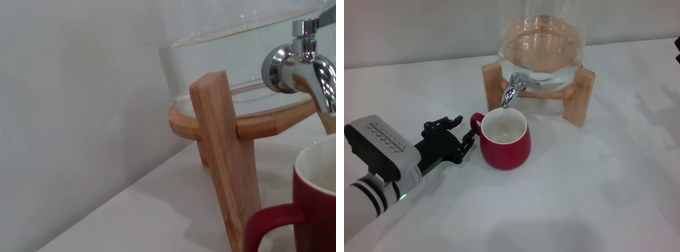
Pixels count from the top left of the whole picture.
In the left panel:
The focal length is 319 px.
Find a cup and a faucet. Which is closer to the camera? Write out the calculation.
Cup: pixel (315, 199), depth ≈ 16.4 cm
Faucet: pixel (305, 63), depth ≈ 19.2 cm
Compare the depths: 16.4 < 19.2
Closer to the camera: cup
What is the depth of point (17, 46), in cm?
30.6
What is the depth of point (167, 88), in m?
0.46
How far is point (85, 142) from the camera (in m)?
0.37
